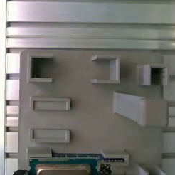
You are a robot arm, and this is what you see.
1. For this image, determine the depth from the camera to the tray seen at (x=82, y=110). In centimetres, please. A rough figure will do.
Roughly 43 centimetres.
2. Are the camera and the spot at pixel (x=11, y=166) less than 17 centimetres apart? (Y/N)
N
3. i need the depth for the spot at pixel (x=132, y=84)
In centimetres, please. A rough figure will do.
It's about 44 centimetres away.
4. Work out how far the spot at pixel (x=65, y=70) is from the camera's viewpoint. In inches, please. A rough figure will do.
Around 17 inches.
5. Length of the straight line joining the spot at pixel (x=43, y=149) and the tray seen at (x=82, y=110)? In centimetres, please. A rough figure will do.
About 8 centimetres.
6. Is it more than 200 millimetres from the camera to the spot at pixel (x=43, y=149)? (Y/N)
Y
